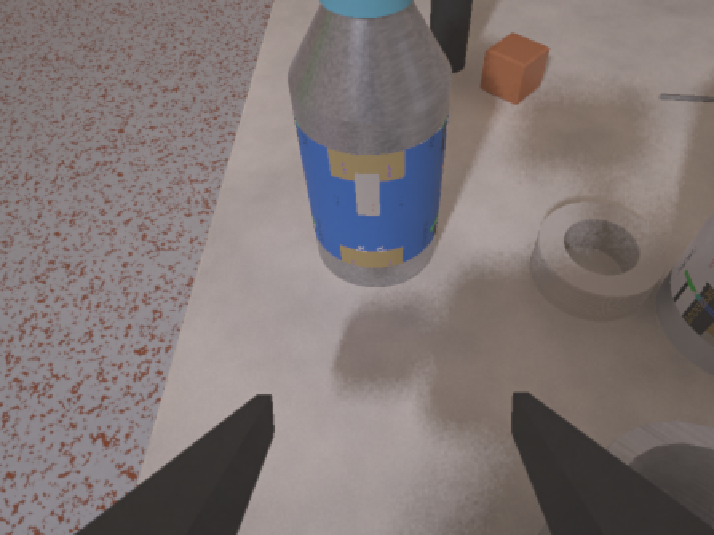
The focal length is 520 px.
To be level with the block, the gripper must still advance 17.4 cm.
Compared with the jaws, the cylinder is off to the right.
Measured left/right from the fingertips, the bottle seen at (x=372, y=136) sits 0.6 cm to the left.
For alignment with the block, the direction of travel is right.
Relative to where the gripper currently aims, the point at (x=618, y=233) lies 10.3 cm to the right and 4.3 cm up.
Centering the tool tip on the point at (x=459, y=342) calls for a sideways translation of 2.8 cm to the right.
